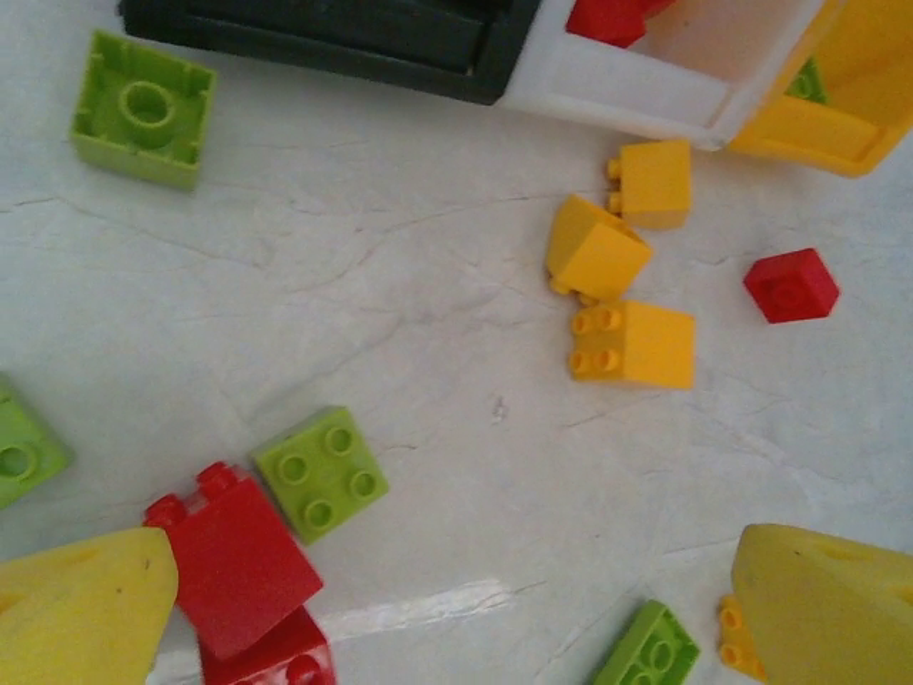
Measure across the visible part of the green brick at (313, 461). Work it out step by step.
Actual size ≈ 3.3 cm
Edge pixels: (293, 428), (347, 518)
Size in the image = √((347 - 293)² + (518 - 428)²) = 105 px
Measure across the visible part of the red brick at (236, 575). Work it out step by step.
Actual size ≈ 4.3 cm
Edge pixels: (185, 499), (273, 629)
Size in the image = √((273 - 185)² + (629 - 499)²) = 157 px
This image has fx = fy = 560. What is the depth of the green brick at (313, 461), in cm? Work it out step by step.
Distance from the camera = focal length × actual size / size in the image = 560 × 3.3 / 105 = 17.6 cm
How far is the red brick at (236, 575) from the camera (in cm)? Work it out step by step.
Distance from the camera = focal length × actual size / size in the image = 560 × 4.3 / 157 = 15.3 cm
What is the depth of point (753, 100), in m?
0.240
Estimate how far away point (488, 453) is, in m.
0.221
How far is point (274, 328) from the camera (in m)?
0.187
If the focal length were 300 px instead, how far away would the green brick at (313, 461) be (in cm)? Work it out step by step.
Distance from the camera = focal length × actual size / size in the image = 300 × 3.3 / 105 = 9.4 cm
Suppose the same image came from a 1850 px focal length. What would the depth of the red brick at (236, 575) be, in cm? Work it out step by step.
Distance from the camera = focal length × actual size / size in the image = 1850 × 4.3 / 157 = 50.7 cm
